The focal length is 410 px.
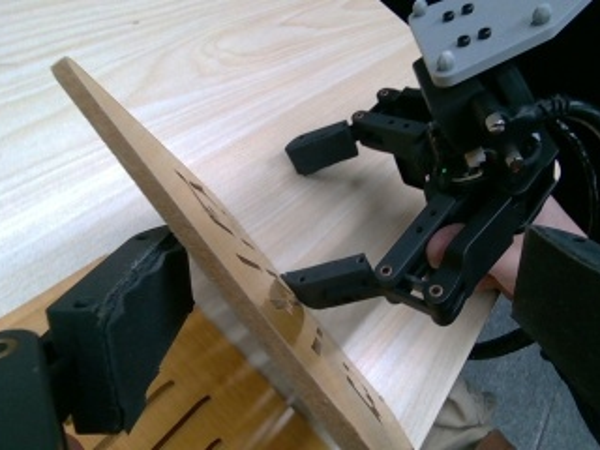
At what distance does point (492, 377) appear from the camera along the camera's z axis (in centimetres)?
105.6

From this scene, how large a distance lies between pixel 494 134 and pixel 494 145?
0.057 feet

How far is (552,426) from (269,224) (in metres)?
1.19

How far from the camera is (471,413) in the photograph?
0.25 meters

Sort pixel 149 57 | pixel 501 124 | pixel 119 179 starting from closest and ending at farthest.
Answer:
pixel 501 124 < pixel 119 179 < pixel 149 57

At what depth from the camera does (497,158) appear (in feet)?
0.54

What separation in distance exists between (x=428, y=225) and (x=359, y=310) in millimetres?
78

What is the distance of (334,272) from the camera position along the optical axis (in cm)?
17.5

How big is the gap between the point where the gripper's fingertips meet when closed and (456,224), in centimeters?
8.1

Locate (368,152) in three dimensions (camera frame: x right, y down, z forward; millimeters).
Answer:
(50, -53, 297)

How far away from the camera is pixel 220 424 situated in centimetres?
16.3

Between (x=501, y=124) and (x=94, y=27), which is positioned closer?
(x=501, y=124)

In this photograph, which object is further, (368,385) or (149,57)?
(149,57)

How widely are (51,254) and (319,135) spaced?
0.15m

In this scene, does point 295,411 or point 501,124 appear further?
point 295,411

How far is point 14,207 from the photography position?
191 millimetres

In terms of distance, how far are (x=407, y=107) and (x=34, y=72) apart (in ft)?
0.69

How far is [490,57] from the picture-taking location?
0.456ft

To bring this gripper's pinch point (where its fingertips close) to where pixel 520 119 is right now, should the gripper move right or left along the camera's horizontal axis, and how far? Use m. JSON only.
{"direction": "right", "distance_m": 0.067}

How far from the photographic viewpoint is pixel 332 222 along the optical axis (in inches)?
9.95

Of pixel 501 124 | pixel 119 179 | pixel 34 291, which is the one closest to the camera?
pixel 501 124

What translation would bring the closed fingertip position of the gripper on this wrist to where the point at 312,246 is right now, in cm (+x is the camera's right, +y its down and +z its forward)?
(-0.7, 0.5, 12.5)

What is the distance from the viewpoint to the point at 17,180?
0.647 feet

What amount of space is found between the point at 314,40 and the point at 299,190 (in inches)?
6.34

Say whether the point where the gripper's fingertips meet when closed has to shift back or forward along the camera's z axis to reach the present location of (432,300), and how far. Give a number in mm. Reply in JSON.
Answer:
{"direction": "forward", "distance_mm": 36}

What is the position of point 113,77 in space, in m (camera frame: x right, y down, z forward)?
(-0.112, -0.088, 0.248)

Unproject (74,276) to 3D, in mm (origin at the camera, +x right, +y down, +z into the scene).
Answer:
(-92, 21, 169)
